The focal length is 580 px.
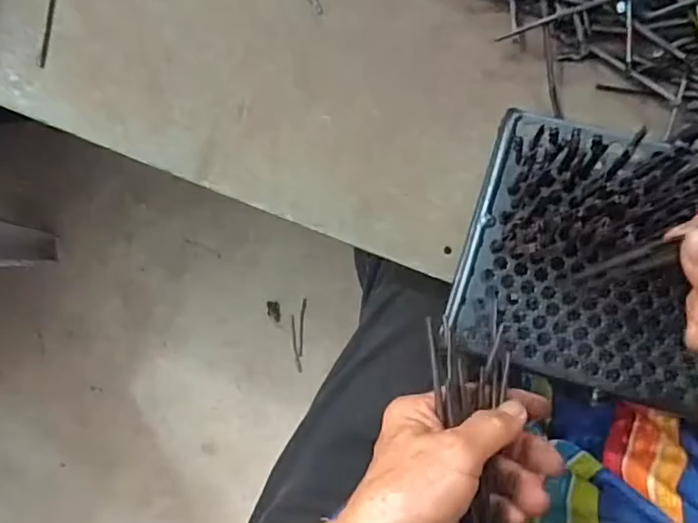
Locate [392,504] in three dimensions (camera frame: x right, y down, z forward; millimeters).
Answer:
(20, 114, 258)

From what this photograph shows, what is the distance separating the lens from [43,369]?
102.4 cm

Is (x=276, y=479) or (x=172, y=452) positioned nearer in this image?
(x=276, y=479)

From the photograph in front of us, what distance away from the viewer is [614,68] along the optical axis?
43.0 centimetres

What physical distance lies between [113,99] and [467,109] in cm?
26.9

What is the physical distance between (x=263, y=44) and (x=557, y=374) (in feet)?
1.040

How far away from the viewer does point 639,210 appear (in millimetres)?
343

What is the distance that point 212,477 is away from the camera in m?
1.008

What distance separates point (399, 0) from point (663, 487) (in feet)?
1.276

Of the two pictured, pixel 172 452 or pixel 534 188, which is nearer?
pixel 534 188

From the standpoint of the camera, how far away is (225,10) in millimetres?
466

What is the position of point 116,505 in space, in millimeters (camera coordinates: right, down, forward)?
(-444, 465, 1021)

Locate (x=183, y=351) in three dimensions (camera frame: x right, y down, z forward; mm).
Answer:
(-309, 169, 1041)

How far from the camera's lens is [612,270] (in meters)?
0.343

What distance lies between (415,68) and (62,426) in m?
0.933

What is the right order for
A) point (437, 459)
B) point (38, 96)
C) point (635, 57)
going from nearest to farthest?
1. point (437, 459)
2. point (635, 57)
3. point (38, 96)

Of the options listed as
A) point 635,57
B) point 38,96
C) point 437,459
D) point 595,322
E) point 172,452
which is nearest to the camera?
point 437,459

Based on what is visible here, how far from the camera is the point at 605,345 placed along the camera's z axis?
33.8cm

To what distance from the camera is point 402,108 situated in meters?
0.448

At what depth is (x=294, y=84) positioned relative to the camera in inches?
17.93

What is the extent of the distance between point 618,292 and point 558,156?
84mm

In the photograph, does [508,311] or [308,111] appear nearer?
[508,311]

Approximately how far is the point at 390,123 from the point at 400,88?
2.7cm
